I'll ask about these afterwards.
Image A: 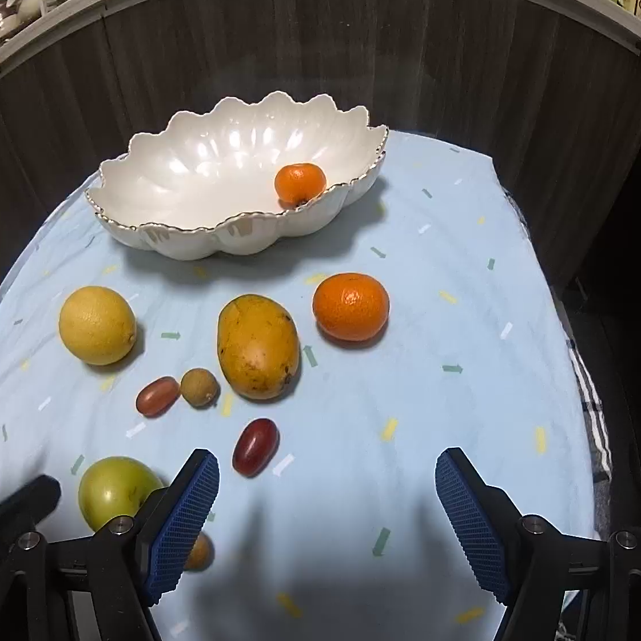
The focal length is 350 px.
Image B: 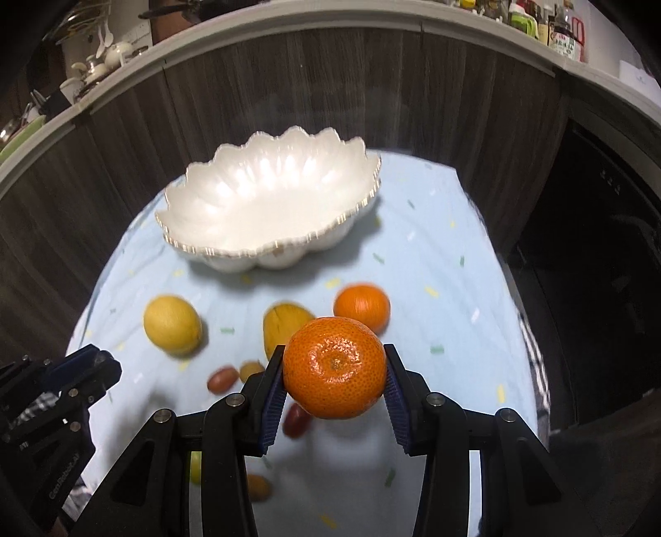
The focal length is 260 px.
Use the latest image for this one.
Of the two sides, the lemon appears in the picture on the left.
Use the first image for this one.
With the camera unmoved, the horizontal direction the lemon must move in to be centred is right.
